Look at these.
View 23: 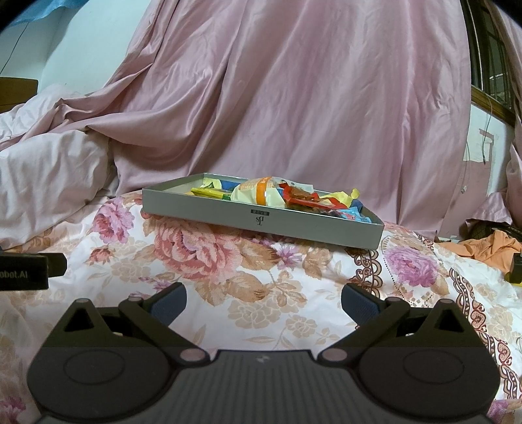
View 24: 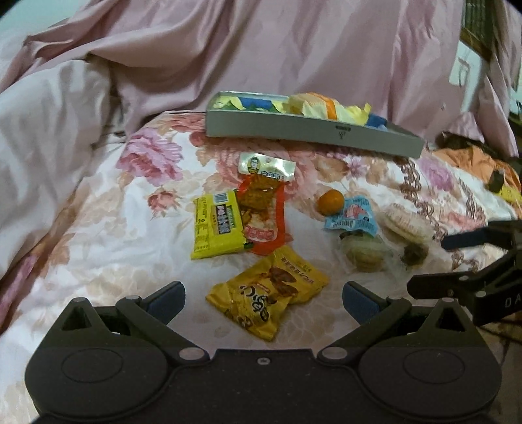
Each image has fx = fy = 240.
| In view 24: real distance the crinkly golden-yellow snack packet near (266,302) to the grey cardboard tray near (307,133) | 22 cm |
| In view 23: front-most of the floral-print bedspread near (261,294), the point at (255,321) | the point at (255,321) |
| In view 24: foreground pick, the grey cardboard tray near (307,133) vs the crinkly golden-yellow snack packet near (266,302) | the crinkly golden-yellow snack packet |
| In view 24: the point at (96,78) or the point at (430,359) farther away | the point at (96,78) |
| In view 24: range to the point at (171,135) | 32 cm |
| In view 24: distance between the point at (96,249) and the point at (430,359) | 28 cm |
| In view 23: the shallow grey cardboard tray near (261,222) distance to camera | 31 cm |
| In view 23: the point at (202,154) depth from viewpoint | 58 cm |
